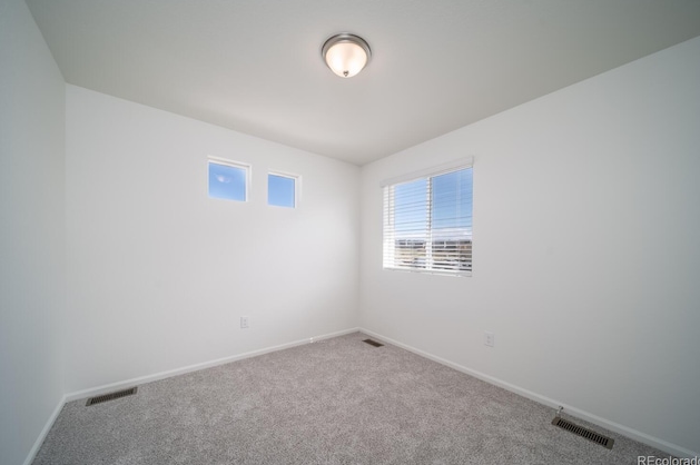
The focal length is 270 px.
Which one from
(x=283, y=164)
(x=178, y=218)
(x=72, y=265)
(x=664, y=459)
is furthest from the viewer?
(x=283, y=164)

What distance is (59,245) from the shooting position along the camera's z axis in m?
2.13

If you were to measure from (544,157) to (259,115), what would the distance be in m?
2.62

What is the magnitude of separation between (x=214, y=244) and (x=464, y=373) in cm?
292

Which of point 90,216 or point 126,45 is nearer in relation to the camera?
point 126,45

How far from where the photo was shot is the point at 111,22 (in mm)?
1645

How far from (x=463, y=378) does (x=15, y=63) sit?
3.87 meters

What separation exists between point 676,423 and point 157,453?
3.19 meters

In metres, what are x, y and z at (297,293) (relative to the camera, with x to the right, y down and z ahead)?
(-0.68, 0.79, 3.57)

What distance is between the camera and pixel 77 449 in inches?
66.4

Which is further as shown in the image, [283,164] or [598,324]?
[283,164]

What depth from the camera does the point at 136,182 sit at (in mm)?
2546

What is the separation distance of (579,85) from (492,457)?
2706mm

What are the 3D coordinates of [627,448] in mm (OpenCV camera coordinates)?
(1759, 1374, 1720)

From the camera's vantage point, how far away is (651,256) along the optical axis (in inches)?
70.7

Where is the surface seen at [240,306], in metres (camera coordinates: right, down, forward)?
(-1.22, 0.83, 3.09)

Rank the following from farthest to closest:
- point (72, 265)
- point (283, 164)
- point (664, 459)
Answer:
point (283, 164), point (72, 265), point (664, 459)

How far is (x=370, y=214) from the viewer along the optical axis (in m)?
4.10

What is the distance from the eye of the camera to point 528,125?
95.1 inches

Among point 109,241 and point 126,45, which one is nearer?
point 126,45

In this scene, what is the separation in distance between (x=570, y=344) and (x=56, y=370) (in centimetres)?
388

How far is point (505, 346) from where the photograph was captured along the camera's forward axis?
2.49 m

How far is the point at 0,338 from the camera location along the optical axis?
4.28ft
